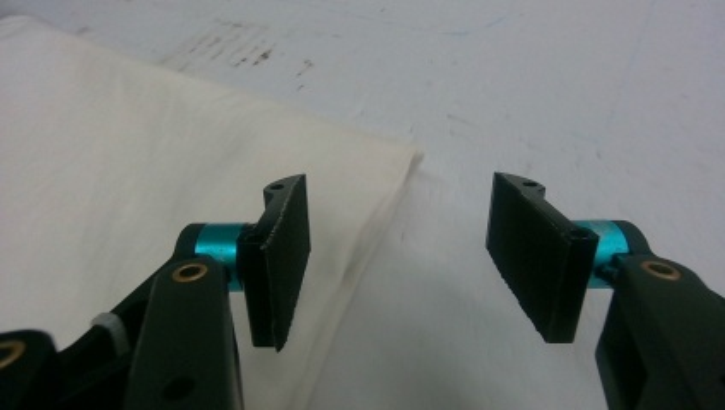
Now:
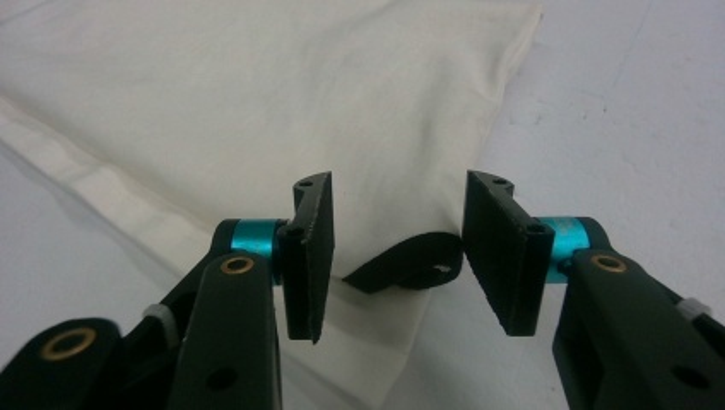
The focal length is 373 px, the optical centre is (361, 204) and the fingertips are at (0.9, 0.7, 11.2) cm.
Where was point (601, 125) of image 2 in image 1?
[595, 174]
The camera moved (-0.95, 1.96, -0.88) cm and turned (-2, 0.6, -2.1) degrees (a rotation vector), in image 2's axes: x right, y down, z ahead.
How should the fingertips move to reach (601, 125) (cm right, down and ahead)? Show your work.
Same point in image 1: (595, 174)
Lens distortion: small
With the camera's turn undone = (595, 174) rotated by (2, -0.6, 2.1) degrees = (591, 170)
Disparity in y = 170 - 125 = 45 px
Pixels from centre = 170 - 204 = -34 px
Depth = (focal length * move down - pixels from centre * move ahead) / disparity = (373 * 1.96 - (-34) * (-0.88)) / 45 = (731.08 - 29.92) / 45 = 701.16 / 45 = 15.6 cm
Right of the camera = (x - centre x) * depth / focal length = (601 - 361) * 15.6 / 373 = 10.0 cm
Down from the camera = (y - centre y) * depth / focal length = (125 - 204) * 15.6 / 373 = -3.3 cm
Offset = (right, down, depth) - fingertips = (10.0, -3.3, 15.6) - (0.9, 0.7, 11.2) = (9.1, -4.0, 4.4) cm
Would the fingertips close on that exact spot? no
